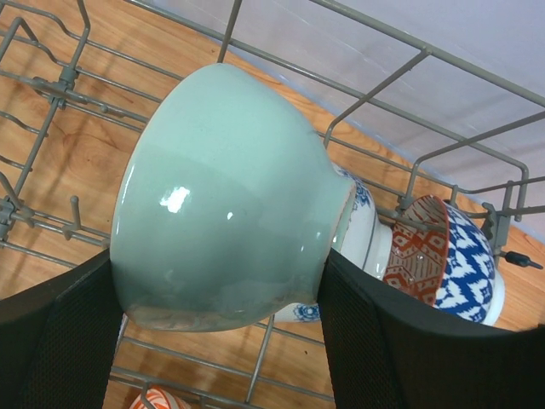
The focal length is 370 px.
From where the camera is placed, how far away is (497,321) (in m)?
0.40

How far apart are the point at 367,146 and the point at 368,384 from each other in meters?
0.32

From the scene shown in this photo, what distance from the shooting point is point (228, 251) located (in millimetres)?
114

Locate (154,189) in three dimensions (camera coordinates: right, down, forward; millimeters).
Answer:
(-35, -4, 106)

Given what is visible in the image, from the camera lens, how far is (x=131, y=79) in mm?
325

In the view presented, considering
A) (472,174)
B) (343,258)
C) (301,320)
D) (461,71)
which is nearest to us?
(343,258)

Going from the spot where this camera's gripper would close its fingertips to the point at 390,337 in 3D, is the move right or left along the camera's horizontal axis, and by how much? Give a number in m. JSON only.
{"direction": "right", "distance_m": 0.044}

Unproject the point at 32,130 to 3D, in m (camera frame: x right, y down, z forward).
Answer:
(-0.203, -0.062, 0.291)

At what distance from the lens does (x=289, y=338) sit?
1.093 ft

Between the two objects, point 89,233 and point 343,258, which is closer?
point 343,258

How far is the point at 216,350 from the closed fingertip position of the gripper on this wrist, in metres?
0.20

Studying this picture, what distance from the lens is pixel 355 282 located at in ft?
0.34

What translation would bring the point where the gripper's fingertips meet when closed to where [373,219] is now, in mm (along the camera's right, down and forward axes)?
(81, -10, 81)

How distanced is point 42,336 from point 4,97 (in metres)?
0.30

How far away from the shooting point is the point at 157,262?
0.357 feet

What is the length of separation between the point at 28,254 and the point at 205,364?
6.52 inches

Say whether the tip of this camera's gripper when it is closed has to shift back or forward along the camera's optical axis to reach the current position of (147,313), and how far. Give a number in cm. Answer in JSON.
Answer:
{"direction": "back", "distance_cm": 2.8}

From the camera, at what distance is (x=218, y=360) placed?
0.31 metres

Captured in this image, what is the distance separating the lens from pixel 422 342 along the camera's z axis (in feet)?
0.21

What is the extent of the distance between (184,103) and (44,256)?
0.24 meters

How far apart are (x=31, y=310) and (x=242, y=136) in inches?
2.92

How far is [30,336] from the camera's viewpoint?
2.79 inches

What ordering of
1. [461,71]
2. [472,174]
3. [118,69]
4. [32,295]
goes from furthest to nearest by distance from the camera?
[472,174] → [118,69] → [461,71] → [32,295]

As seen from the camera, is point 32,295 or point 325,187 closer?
point 32,295

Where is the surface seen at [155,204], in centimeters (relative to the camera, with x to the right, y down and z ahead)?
(-3.5, 0.0, 10.6)

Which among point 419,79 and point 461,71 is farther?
point 419,79

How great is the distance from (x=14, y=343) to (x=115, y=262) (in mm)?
49
